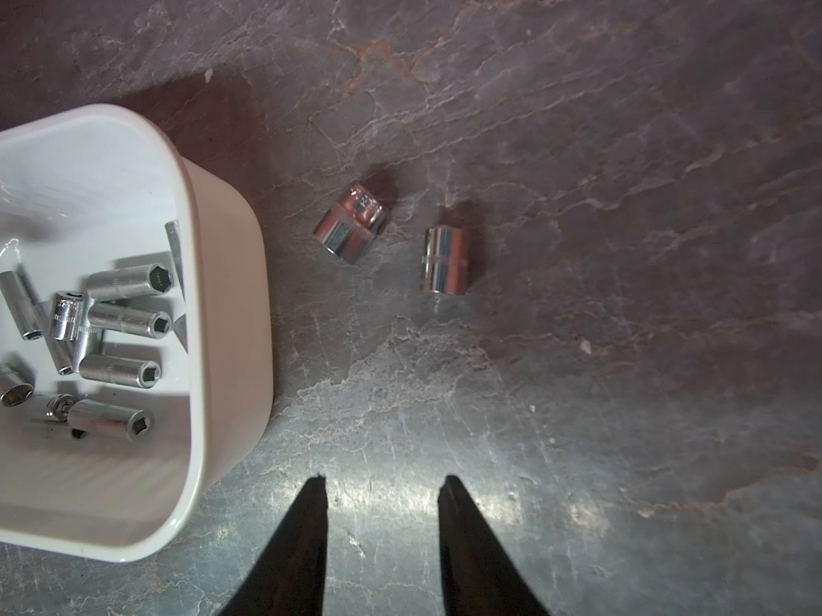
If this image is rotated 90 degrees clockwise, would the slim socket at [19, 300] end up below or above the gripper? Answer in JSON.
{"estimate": "above"}
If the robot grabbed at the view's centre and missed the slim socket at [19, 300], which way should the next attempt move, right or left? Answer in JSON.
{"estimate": "left"}
